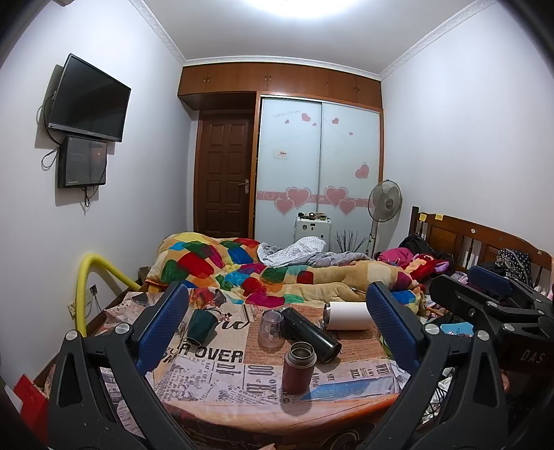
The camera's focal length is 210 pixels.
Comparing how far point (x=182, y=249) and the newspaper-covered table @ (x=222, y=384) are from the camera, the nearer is the newspaper-covered table @ (x=222, y=384).
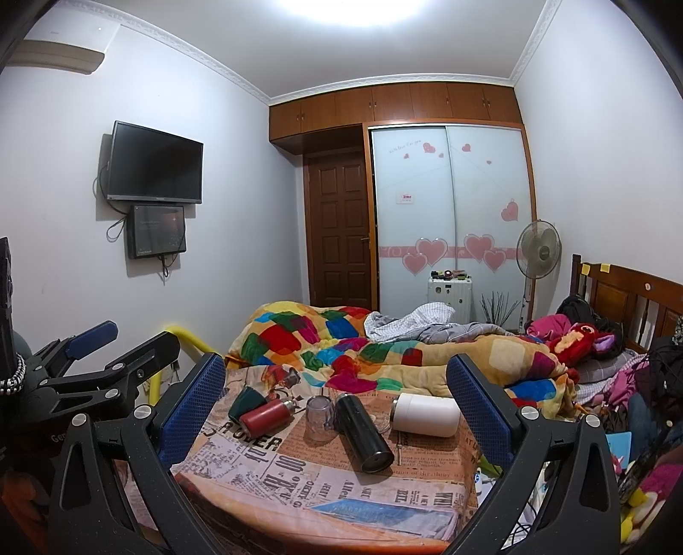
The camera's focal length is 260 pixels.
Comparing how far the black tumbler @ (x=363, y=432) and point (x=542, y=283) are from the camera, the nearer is the black tumbler @ (x=363, y=432).
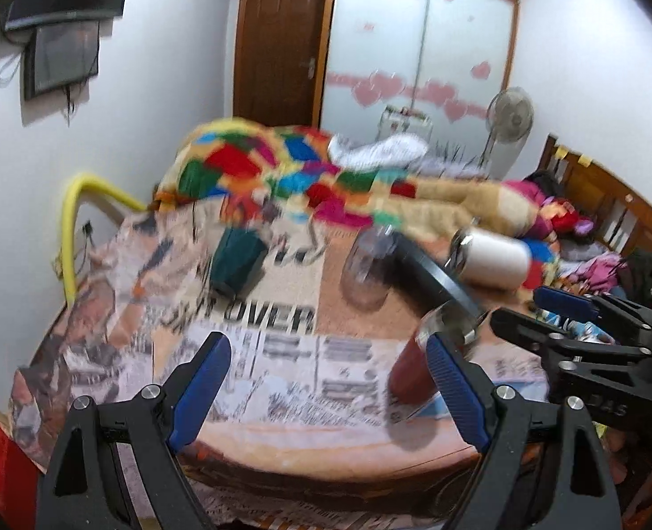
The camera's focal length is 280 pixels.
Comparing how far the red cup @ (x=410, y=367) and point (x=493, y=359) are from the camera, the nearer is the red cup @ (x=410, y=367).
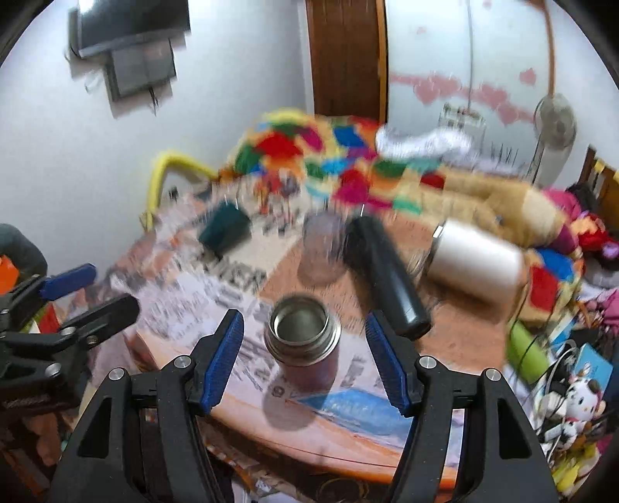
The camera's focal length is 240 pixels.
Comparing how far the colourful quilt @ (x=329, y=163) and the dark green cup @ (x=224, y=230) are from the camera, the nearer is the dark green cup.
